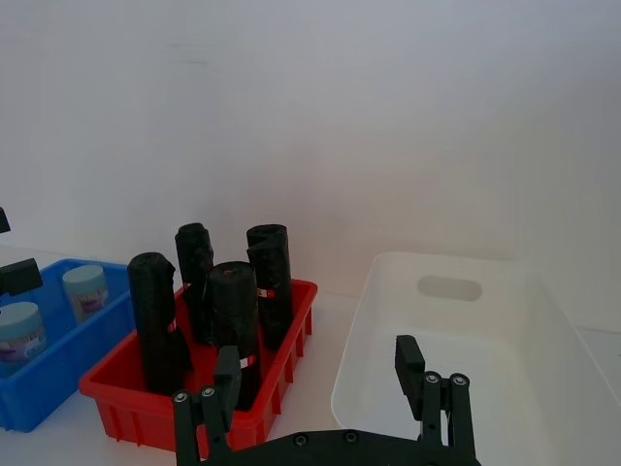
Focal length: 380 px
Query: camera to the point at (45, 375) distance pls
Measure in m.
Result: About 0.383 meters.
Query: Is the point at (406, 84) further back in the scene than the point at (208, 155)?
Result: No.
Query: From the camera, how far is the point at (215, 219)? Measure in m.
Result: About 0.636 meters.
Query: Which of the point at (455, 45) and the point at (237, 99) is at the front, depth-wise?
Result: The point at (455, 45).
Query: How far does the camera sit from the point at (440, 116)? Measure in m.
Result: About 0.477 meters.
